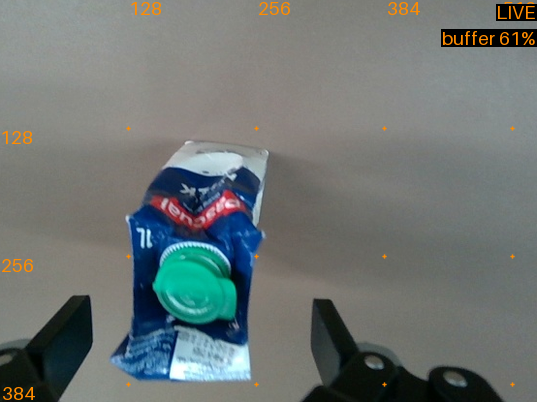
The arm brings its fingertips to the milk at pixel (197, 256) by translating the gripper 0.3 cm left, 2.6 cm up and 0.9 cm back.
